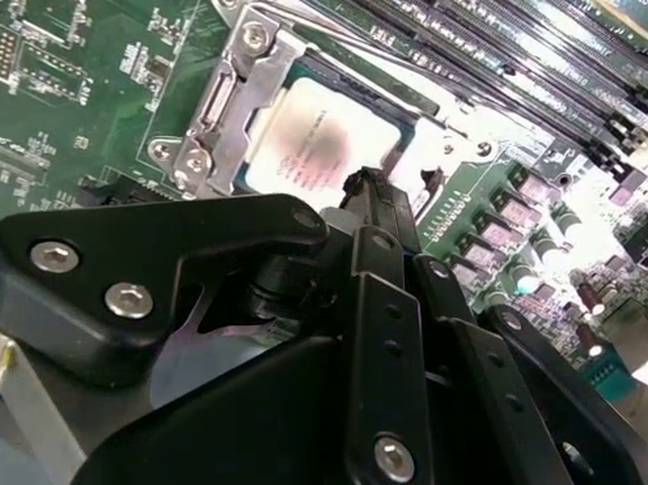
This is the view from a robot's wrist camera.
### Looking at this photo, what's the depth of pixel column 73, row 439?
Roughly 0.066 metres.

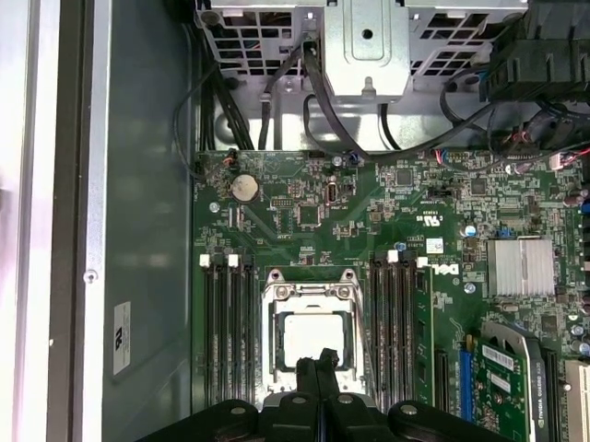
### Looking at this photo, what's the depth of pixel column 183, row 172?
Roughly 0.268 metres.

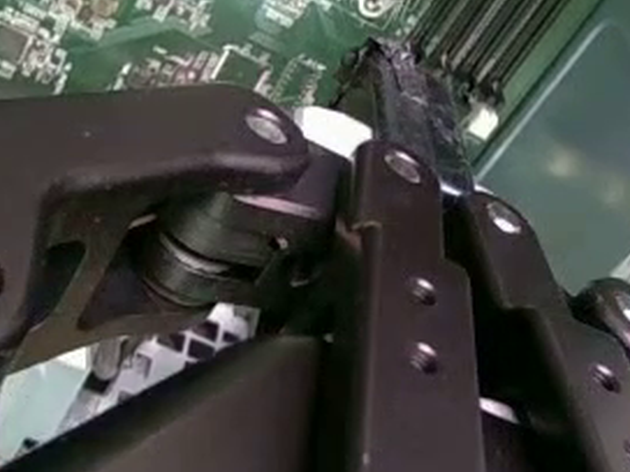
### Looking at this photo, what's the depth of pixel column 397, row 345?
Roughly 0.087 metres.

